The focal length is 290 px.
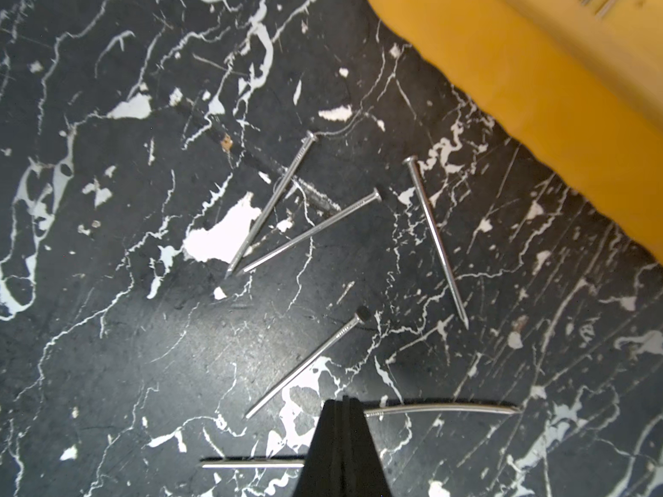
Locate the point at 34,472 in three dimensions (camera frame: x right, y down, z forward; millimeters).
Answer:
(-152, 107, 154)

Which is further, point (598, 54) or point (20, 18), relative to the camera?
point (20, 18)

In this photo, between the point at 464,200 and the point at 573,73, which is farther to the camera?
the point at 464,200

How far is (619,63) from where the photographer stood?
0.060m

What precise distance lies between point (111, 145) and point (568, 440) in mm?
250

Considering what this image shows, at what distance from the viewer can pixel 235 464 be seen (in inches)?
5.48

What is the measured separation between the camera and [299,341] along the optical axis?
0.449ft

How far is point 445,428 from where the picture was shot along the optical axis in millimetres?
129

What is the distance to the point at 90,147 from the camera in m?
0.148

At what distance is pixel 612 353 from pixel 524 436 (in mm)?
51

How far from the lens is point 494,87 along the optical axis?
10.3cm

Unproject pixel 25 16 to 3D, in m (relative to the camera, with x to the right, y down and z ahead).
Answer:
(-0.155, -0.110, 0.152)

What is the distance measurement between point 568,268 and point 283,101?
14.7 centimetres

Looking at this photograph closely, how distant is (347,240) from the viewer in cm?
13.4

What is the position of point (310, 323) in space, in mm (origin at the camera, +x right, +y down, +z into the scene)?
(-10, 33, 136)

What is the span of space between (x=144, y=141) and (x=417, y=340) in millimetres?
158

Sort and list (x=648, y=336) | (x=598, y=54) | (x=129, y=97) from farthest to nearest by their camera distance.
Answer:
1. (x=129, y=97)
2. (x=648, y=336)
3. (x=598, y=54)

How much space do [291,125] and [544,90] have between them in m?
0.098

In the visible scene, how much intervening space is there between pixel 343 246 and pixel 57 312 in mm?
148

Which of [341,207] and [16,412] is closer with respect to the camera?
[341,207]

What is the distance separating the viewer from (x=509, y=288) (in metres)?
0.125

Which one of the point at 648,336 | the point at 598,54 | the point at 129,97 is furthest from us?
the point at 129,97

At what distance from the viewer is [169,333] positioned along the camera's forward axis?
14.4 cm
